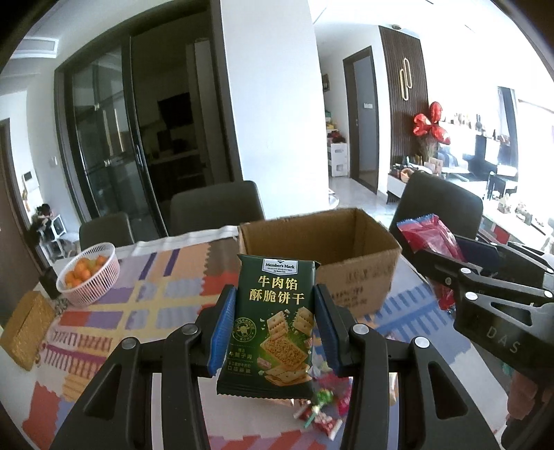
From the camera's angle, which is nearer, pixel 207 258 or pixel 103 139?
pixel 207 258

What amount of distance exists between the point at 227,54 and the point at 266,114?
50.0 centimetres

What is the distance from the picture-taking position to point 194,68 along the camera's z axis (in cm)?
112.1

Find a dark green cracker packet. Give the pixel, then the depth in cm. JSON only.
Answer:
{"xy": [275, 322], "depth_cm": 10.5}

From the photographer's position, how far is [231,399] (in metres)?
0.24

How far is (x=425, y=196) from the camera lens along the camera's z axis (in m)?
0.66

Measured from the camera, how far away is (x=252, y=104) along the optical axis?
1.14m

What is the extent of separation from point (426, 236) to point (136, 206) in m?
1.87

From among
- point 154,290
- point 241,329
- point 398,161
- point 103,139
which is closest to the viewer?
point 241,329

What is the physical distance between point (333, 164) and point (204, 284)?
3431 mm

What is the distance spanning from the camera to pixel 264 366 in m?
0.09

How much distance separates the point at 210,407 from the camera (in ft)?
0.74

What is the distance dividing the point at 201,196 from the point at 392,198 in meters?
2.35

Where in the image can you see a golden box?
[25,328]

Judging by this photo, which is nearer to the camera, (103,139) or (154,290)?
(154,290)

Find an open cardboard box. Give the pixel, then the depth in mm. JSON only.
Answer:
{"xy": [332, 249], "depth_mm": 427}

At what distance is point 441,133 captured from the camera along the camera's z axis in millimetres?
1665

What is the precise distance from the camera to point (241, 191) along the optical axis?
2.621 feet

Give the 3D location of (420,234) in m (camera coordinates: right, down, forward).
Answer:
(0.105, -0.001, 0.126)

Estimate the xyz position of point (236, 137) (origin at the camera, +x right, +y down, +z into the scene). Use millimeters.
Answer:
(-242, -618, 1236)

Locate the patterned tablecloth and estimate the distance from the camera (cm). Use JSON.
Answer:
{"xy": [155, 297], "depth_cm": 43.9}
